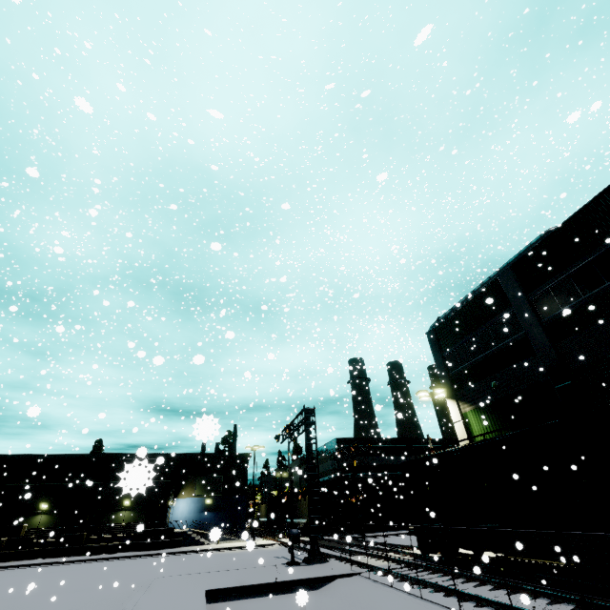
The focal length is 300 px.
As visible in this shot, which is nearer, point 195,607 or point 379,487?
point 195,607

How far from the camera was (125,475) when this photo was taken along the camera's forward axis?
1.67 meters

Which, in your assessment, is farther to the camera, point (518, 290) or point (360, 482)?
point (360, 482)

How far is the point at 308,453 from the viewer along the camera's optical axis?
21.5 meters

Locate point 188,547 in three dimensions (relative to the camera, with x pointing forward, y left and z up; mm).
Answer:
(32188, 12322, -25599)

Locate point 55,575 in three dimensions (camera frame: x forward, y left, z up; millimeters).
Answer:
(21250, 17365, -18826)

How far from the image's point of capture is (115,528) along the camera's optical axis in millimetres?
33469

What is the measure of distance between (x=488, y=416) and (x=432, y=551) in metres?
8.62

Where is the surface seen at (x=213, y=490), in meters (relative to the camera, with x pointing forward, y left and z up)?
(44.81, 13.37, -27.24)

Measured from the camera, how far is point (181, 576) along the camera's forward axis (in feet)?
54.4

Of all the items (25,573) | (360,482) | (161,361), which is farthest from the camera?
(360,482)

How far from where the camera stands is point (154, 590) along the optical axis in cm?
1361

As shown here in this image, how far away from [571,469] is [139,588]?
785 inches

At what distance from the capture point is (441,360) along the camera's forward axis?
79.8 ft

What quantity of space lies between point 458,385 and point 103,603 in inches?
914

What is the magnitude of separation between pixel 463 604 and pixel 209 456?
4356 cm

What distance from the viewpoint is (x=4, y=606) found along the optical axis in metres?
13.6

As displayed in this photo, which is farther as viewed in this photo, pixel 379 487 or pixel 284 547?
pixel 379 487

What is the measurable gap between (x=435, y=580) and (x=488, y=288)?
16.8m

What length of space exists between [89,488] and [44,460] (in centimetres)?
1249

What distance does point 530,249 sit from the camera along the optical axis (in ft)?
59.6

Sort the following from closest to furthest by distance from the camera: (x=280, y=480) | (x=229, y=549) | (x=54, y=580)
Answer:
(x=54, y=580) < (x=229, y=549) < (x=280, y=480)

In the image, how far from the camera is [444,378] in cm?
2378
